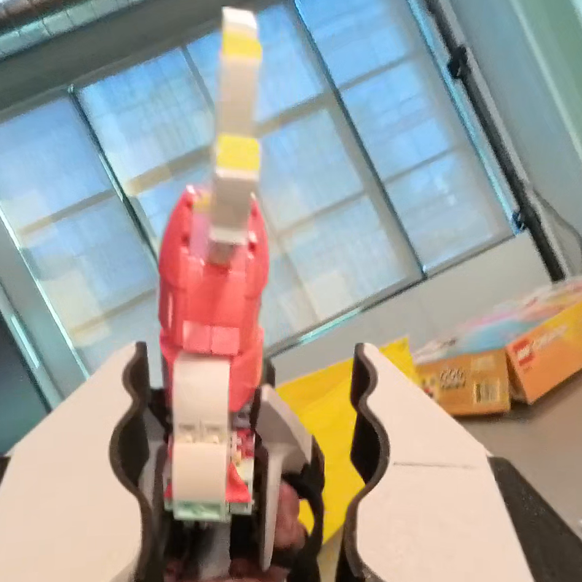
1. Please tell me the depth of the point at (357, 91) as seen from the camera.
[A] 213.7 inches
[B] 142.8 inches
B
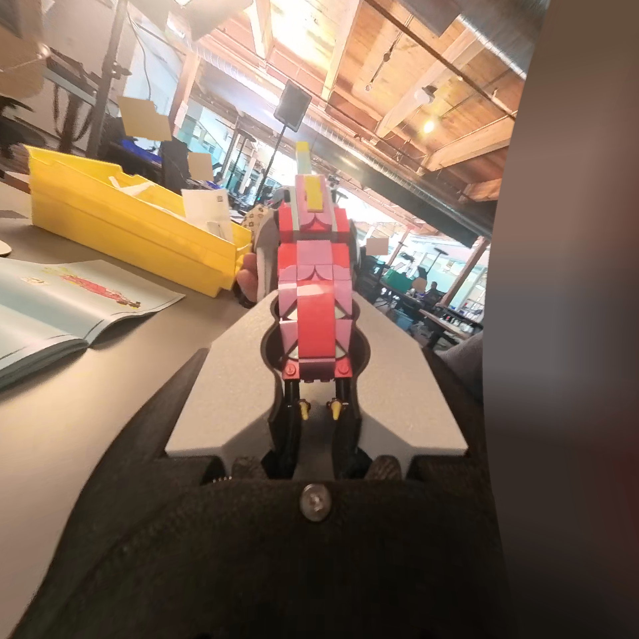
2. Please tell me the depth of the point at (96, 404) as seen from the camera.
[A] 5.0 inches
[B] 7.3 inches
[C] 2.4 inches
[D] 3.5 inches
B
